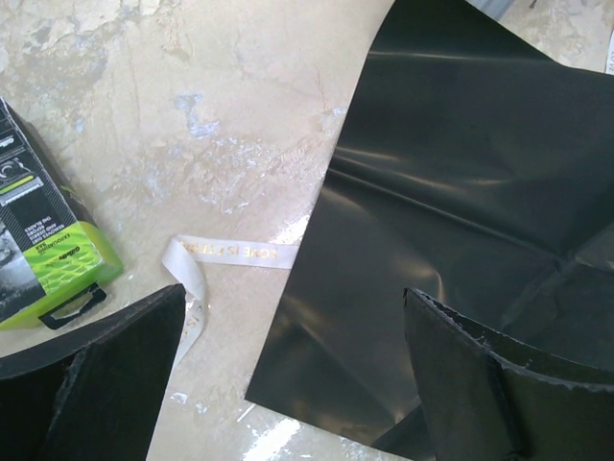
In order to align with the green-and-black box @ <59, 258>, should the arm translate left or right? Left, that's it.
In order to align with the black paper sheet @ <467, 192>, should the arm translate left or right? Right, that's it.
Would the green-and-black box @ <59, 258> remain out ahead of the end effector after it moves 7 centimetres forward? Yes
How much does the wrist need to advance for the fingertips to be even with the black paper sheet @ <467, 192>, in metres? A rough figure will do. 0.24 metres along the approach axis.
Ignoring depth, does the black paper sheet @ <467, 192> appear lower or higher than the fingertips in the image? The black paper sheet @ <467, 192> is higher in the image.
